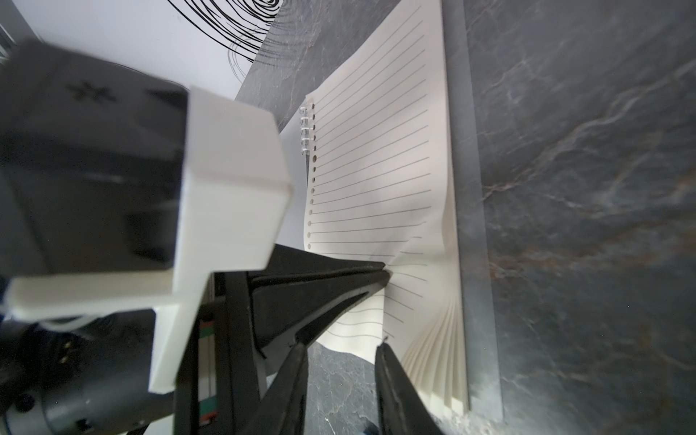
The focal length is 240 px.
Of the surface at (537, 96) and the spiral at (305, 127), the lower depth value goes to the surface at (537, 96).
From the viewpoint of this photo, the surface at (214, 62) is 55 cm away.
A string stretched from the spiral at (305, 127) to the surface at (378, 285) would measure 18 cm.
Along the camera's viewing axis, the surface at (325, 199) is 21 cm out.
